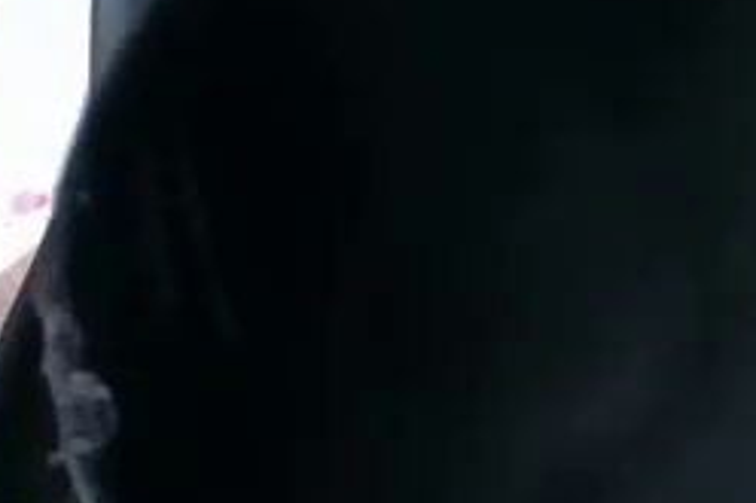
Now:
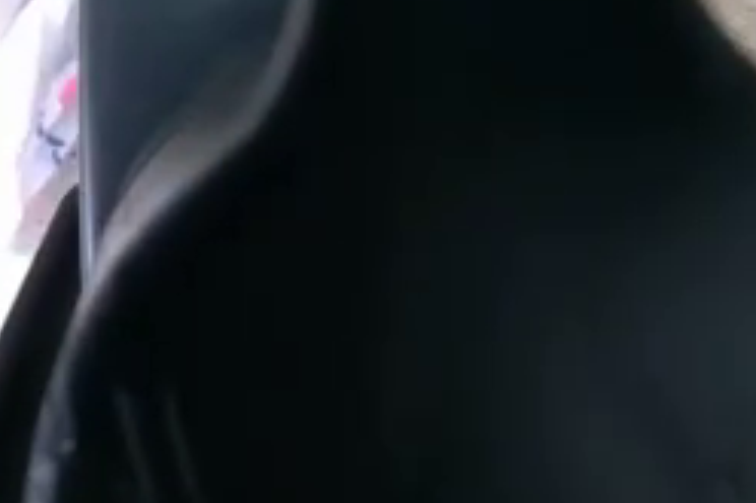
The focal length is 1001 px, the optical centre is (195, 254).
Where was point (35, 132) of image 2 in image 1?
out of view
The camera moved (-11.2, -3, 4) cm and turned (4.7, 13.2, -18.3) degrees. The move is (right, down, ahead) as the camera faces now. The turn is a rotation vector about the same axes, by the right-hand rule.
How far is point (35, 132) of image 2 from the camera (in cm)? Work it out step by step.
Same point in image 1: out of view, so can't triangulate
Depth by eye: about 30.0 cm
